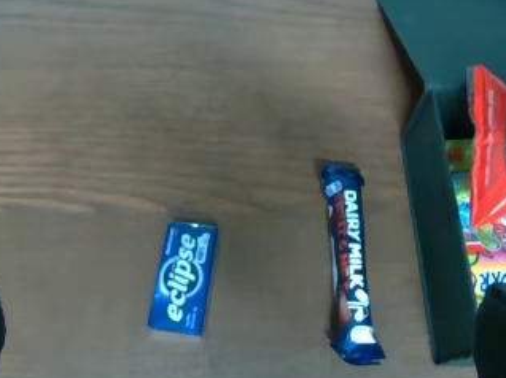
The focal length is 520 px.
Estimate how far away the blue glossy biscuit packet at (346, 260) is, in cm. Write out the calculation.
Real span ≈ 14.3 cm
Edge pixels: (336, 167), (359, 364)
Apparent span = √((359 - 336)² + (364 - 167)²) = 198 px
Distance from the camera = focal length · real span / apparent span = 520 · 14.3 / 198 = 37.6 cm
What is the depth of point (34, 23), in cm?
52.9
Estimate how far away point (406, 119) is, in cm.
45.7
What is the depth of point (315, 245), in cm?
40.5
